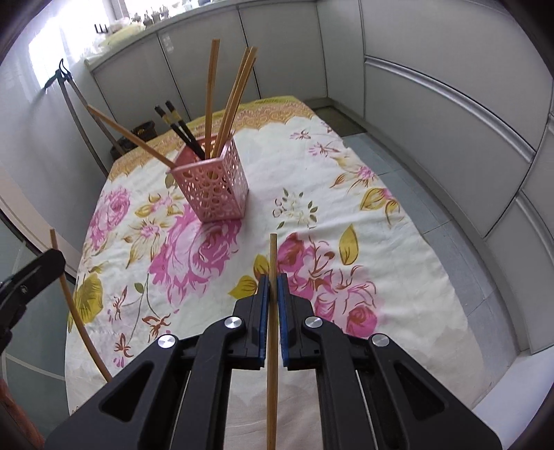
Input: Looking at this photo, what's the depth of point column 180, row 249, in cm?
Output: 27.8
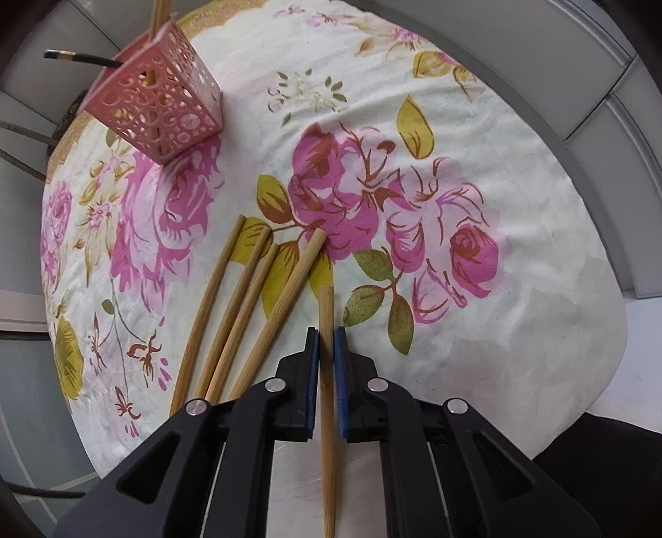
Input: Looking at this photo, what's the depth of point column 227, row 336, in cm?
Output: 13.2
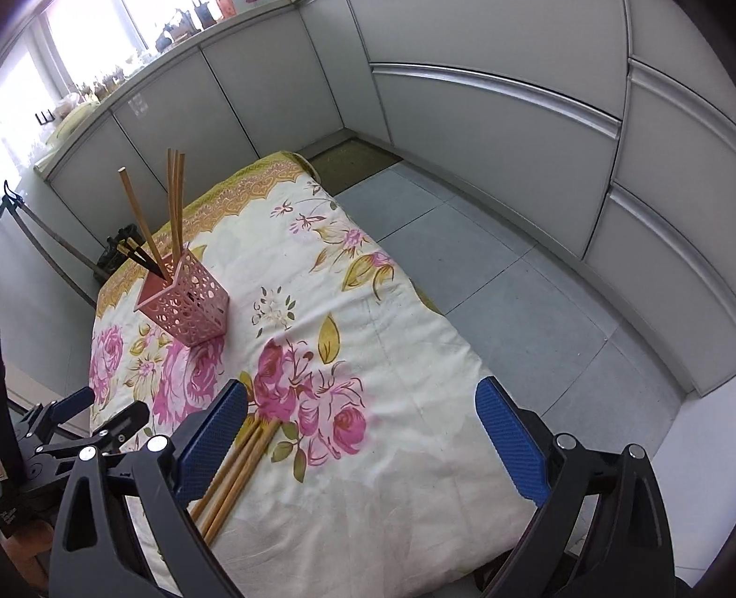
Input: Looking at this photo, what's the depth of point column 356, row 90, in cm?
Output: 84.4
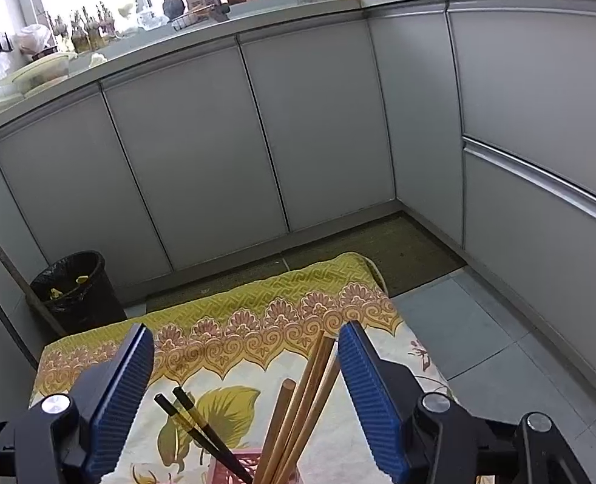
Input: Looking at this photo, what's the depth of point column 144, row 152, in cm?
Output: 96.9
